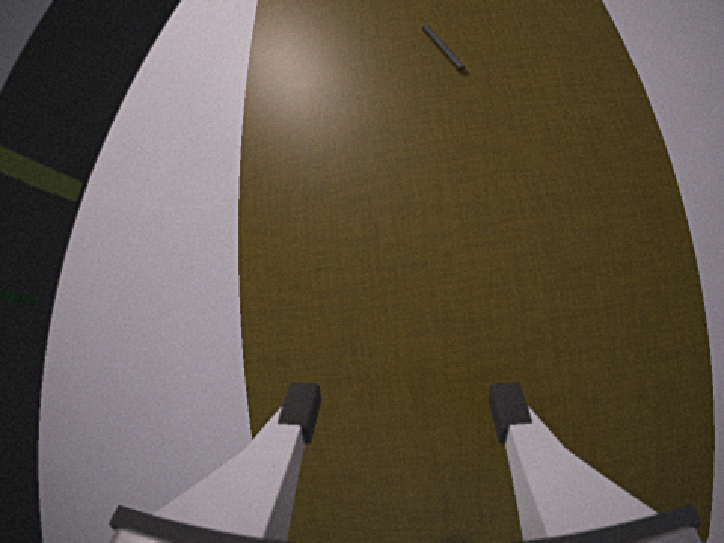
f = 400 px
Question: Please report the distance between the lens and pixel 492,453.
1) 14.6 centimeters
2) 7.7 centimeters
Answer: 1) 14.6 centimeters

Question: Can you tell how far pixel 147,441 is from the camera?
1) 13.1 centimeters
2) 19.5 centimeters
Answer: 2) 19.5 centimeters

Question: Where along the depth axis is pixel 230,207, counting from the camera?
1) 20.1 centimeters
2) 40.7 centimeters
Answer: 1) 20.1 centimeters

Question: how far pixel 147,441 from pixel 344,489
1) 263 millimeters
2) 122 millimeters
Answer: 2) 122 millimeters

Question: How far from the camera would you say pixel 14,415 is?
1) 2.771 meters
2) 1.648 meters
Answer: 2) 1.648 meters

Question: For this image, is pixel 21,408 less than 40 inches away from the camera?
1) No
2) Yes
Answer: 1) No

